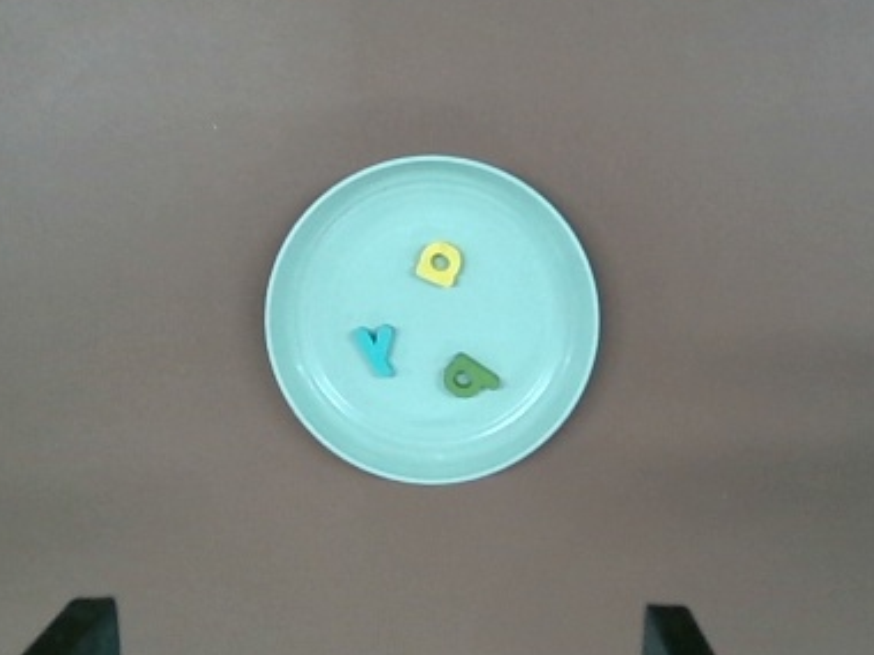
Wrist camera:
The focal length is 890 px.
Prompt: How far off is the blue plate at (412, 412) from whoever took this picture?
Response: Around 0.561 metres

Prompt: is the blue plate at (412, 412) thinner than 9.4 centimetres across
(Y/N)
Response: N

